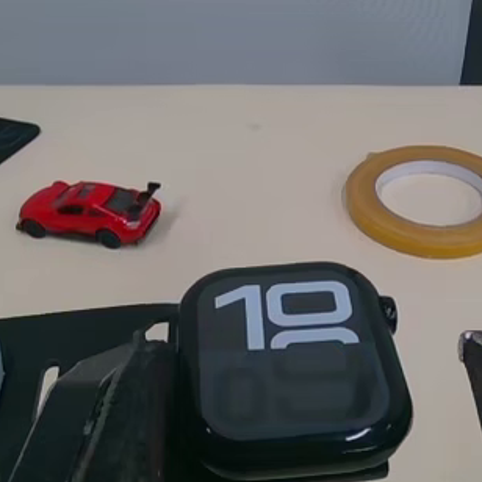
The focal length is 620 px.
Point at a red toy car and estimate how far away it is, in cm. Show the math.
Position in the image: (115, 215)
Edge pixels: (19, 213), (157, 216)
Size in the image = √((157 − 19)² + (216 − 213)²) = 138 px
Actual size ≈ 9.9 cm
Distance = focal length × actual size ÷ size in the image = 620 × 9.9 ÷ 138 = 44.5 cm
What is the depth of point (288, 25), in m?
0.66
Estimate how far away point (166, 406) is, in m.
0.10
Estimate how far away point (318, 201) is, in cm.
43.8
